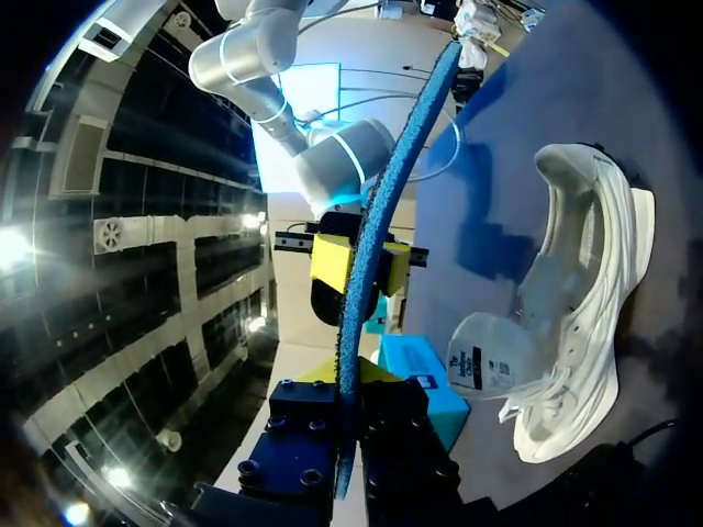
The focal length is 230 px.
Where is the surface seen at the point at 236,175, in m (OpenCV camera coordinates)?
(-2.827, -2.354, 4.997)

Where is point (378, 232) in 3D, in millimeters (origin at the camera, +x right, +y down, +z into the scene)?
(9, -11, 69)

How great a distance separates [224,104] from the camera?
391.8 centimetres

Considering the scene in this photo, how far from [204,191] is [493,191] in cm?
525.1

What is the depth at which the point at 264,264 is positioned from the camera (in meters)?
6.620

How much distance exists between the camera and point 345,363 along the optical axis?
0.257ft

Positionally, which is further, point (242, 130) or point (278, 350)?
point (242, 130)

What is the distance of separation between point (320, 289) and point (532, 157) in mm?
337

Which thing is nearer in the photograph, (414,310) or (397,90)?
(414,310)

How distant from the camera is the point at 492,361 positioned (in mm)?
136

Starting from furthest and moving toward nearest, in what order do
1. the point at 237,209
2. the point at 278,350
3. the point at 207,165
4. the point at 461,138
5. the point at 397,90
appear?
the point at 237,209, the point at 207,165, the point at 278,350, the point at 397,90, the point at 461,138

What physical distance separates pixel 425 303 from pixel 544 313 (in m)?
0.595

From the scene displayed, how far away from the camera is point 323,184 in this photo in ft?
1.092

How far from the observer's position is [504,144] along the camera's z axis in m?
0.288

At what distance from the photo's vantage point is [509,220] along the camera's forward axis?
0.299 m

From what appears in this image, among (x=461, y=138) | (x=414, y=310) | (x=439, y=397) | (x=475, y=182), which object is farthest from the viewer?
(x=414, y=310)

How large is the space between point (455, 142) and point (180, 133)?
4.905 meters

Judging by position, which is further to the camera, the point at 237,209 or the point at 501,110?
the point at 237,209

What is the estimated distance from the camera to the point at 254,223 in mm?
6045

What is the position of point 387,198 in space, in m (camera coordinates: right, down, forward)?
(0.011, -0.021, 0.066)

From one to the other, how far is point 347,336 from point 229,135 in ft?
20.135

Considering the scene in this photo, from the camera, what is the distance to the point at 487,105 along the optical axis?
315 millimetres

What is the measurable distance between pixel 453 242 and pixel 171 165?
4.701 metres
